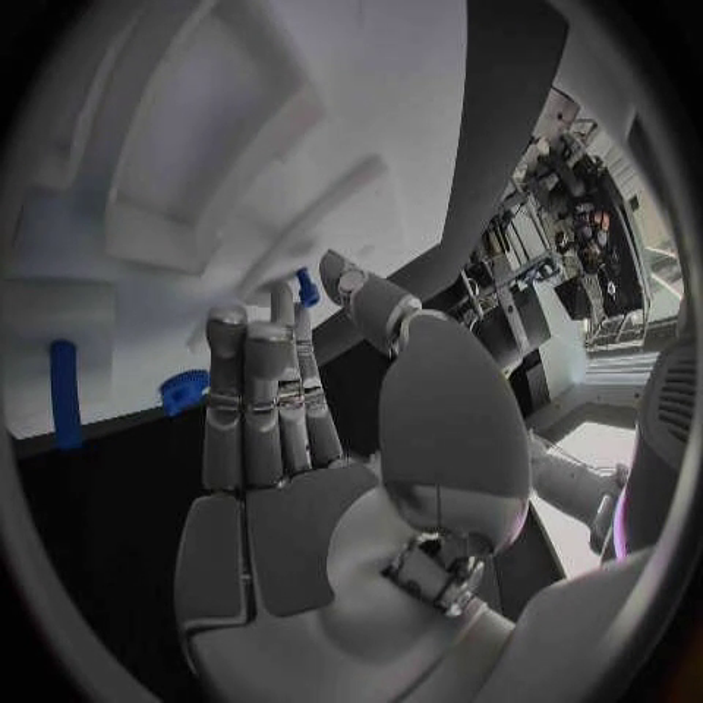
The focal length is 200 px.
<question>Distance of point 277,186 from the lens? A rough figure will do. Don't use digits.</question>
<answer>seventy-one millimetres</answer>
<question>Please report the distance between the lens and point 482,320. A rough figure will do. Don't use digits.</question>
<answer>one thousand thirty-five millimetres</answer>
<question>Estimate, in the real 3D scene, the distance from point 482,255 to point 482,320. A rough figure will do. Don't use digits.</question>
<answer>four hundred seven millimetres</answer>
<question>Find the distance between point 482,255 and the camera. A rough figure will do. Don't use digits.</question>
<answer>one thousand one hundred twenty-two millimetres</answer>
